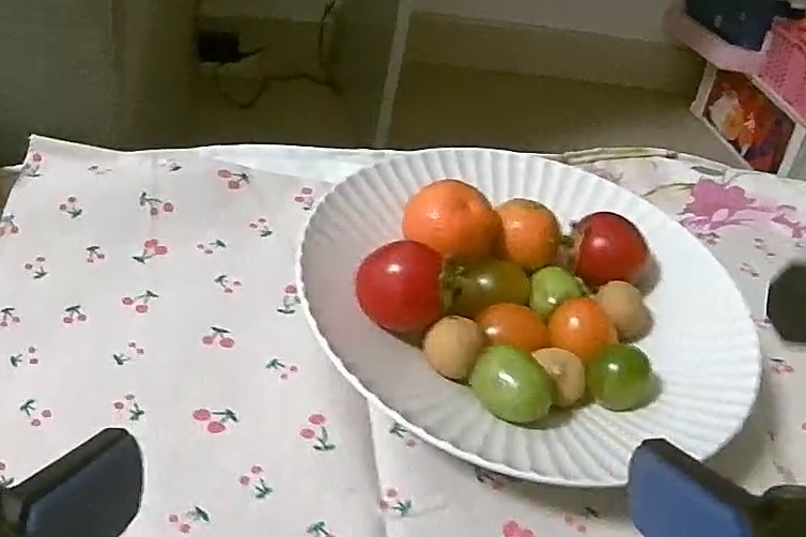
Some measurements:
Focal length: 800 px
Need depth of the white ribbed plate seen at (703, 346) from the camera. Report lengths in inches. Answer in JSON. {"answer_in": 13.7}
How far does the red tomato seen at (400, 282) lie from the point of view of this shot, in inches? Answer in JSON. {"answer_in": 12.5}
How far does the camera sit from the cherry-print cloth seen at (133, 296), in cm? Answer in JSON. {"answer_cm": 35.7}
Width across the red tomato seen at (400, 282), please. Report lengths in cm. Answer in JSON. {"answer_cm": 3.5}
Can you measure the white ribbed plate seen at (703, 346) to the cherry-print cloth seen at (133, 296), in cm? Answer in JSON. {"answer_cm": 26.6}
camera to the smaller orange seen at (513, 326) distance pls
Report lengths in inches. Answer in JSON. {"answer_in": 13.2}
